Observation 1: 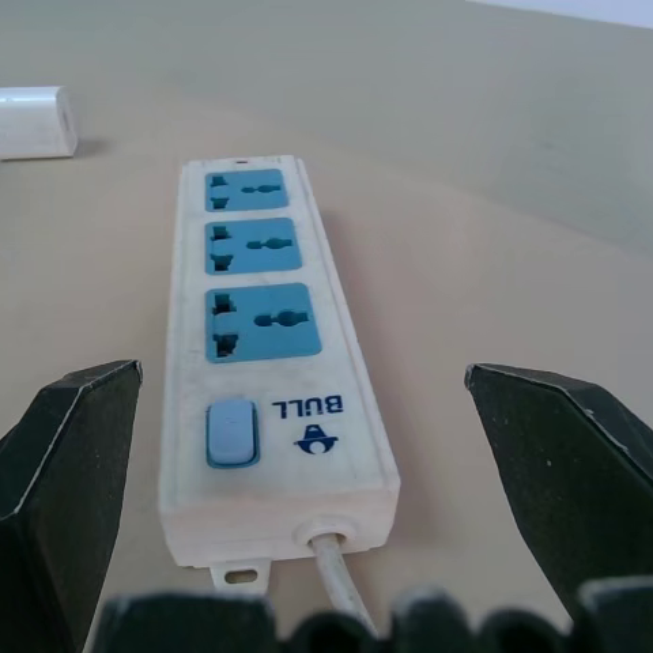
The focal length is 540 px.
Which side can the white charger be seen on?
Left
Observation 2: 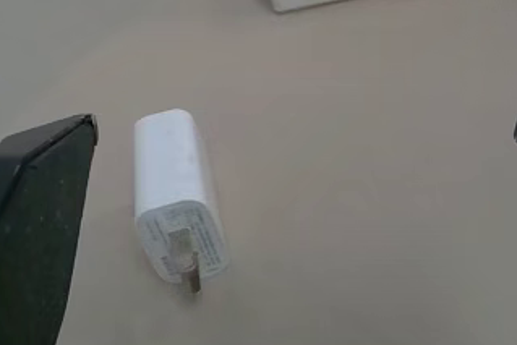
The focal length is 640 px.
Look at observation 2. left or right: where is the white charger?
Left
